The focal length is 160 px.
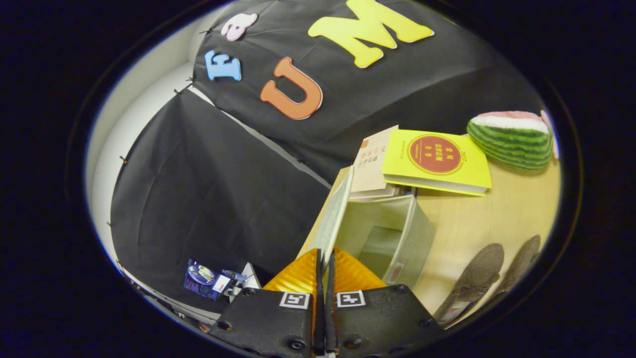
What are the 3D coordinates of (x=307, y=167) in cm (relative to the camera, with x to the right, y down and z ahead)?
(-11.0, -11.4, 114.8)

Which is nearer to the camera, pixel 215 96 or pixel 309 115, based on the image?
pixel 309 115

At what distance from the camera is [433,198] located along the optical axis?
349 mm

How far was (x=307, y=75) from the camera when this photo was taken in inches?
20.97

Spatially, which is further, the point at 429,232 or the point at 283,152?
the point at 283,152

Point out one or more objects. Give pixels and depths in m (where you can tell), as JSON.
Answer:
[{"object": "watermelon-shaped cushion", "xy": [515, 139]}, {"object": "lid", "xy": [334, 218]}, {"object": "table", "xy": [497, 218]}, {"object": "box", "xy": [415, 238], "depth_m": 0.215}]

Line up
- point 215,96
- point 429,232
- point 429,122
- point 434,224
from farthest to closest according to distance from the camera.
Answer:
point 215,96 > point 429,122 > point 434,224 > point 429,232

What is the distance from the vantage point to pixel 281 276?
86 millimetres

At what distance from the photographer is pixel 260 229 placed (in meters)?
1.025

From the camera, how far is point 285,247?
1.093 metres

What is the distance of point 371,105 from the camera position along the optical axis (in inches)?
20.92

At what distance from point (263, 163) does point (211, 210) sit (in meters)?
0.529

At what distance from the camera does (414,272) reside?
218 mm

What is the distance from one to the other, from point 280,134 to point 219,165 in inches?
19.61

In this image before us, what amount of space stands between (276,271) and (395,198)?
127.2 centimetres

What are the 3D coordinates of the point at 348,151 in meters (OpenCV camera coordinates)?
(0.133, -0.175, 0.804)

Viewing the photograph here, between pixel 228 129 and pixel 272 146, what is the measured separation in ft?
1.268

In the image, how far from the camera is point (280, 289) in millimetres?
70
